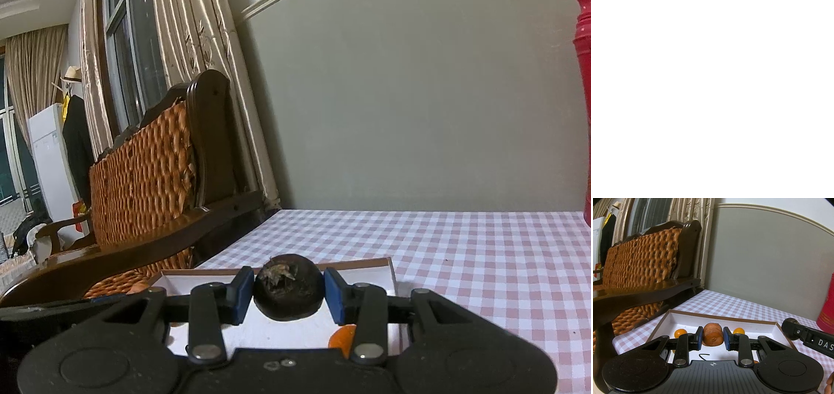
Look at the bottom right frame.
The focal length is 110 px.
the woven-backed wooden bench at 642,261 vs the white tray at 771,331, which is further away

the woven-backed wooden bench

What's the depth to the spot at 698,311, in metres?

0.411m

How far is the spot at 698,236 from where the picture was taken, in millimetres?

557mm

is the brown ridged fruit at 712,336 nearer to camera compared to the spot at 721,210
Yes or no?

yes

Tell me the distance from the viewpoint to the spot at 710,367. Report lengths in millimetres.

56mm

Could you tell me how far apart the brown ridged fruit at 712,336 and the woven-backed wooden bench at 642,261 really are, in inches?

27.7in

